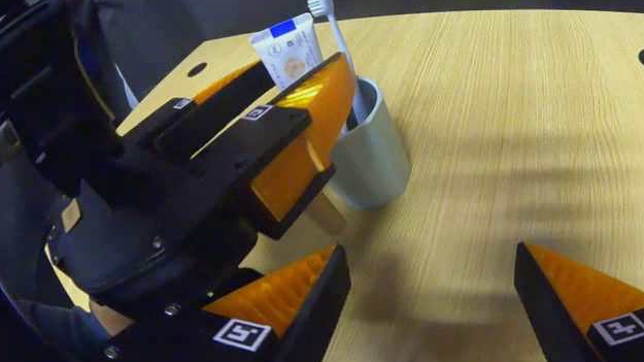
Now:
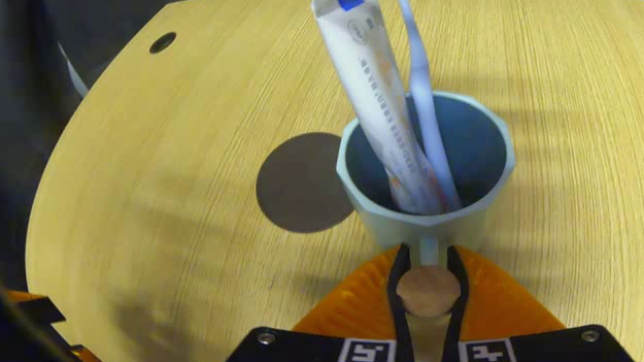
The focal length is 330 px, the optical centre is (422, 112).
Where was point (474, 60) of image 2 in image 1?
[426, 68]
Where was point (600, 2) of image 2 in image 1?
[557, 13]
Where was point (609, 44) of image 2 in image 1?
[552, 47]
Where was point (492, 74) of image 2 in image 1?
[436, 78]
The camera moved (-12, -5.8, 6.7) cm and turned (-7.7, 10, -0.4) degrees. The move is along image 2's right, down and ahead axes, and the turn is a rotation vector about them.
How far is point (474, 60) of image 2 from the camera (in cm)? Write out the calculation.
Match in image 1: (426, 68)
Lens distortion: too large to triangulate
Depth ~ 33.3 cm
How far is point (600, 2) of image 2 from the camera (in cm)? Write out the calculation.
Match in image 1: (557, 13)
Lens distortion: too large to triangulate
Depth ~ 38.9 cm
